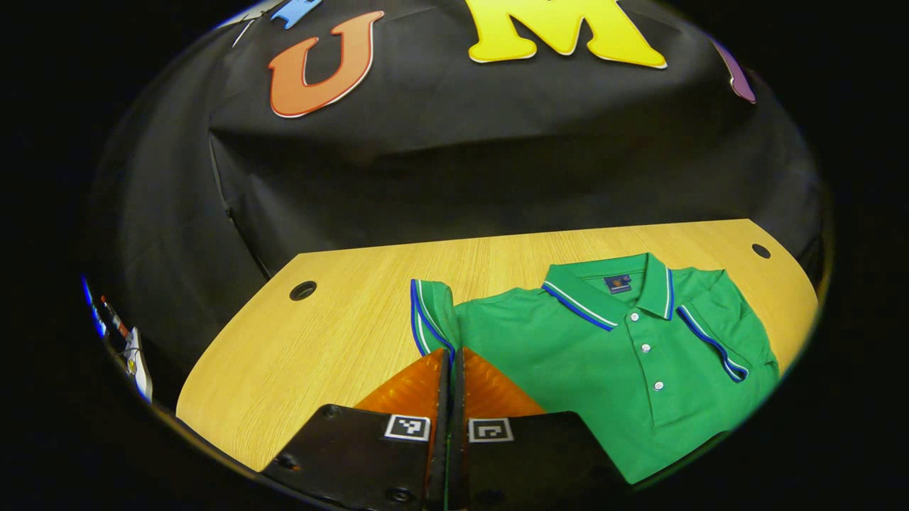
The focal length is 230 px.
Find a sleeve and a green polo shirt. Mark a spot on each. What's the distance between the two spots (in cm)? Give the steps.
Sleeve: at (434, 323), depth ~ 15.3 cm
Green polo shirt: at (616, 364), depth ~ 13.5 cm
Gap across the image ~ 15.9 cm
Depth gap = 15.3 - 13.5 = 1.8 cm
Distance = sqrt(gap across the image**2 + depth gap**2) = sqrt(15.9**2 + 1.8**2) = 16.0 cm
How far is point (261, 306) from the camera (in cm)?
31.3
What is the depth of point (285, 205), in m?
0.434
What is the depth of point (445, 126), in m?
0.313
